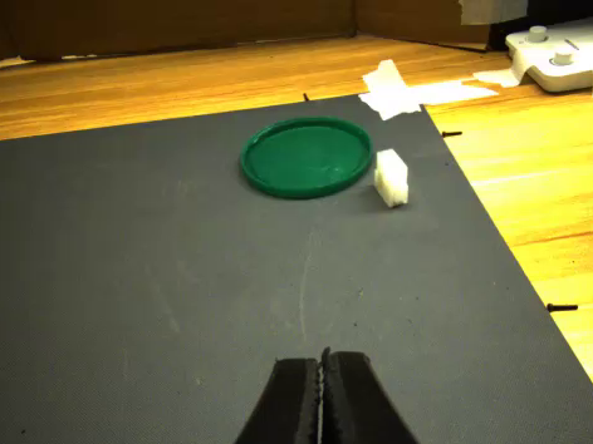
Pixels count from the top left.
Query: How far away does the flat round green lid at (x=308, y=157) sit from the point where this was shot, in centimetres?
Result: The flat round green lid at (x=308, y=157) sits about 42.8 centimetres away.
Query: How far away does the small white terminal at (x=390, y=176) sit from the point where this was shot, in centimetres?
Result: The small white terminal at (x=390, y=176) sits about 38.0 centimetres away.
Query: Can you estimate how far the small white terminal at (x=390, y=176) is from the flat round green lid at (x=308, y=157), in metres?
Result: It comes to 0.066 metres.
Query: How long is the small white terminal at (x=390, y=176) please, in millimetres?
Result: Probably 30 millimetres.
